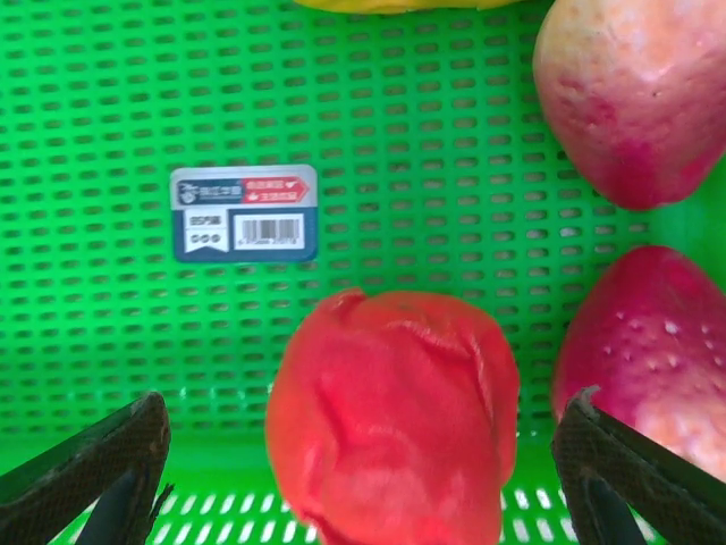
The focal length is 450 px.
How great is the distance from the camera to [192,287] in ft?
0.550

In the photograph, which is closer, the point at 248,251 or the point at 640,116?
the point at 640,116

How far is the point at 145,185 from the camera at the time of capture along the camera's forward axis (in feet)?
0.548

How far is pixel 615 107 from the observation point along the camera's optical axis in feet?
0.364

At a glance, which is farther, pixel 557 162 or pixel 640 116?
pixel 557 162

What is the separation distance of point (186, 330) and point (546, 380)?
0.438 feet

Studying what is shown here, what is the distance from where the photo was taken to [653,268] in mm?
133

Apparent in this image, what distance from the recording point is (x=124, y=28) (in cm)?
16.2

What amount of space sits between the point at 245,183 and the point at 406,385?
9.7 centimetres

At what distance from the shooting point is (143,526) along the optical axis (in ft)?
0.264

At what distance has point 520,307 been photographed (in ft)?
0.516

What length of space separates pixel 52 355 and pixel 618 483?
0.632ft

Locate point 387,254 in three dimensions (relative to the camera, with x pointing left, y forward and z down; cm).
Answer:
(-1.0, 15.9, -0.5)

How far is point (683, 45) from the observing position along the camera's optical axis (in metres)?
0.100

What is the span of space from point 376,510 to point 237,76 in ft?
0.474

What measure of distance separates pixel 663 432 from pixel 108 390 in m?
0.184

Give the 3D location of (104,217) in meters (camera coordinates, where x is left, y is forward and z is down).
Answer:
(0.097, 0.168, -0.020)

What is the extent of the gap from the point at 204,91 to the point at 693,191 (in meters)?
0.166

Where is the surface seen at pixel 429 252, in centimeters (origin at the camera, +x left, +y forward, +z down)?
(-2.4, 15.8, -0.6)

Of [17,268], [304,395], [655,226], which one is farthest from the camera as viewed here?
[17,268]

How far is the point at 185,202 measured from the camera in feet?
0.537

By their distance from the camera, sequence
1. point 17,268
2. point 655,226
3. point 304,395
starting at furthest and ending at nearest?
point 17,268
point 655,226
point 304,395
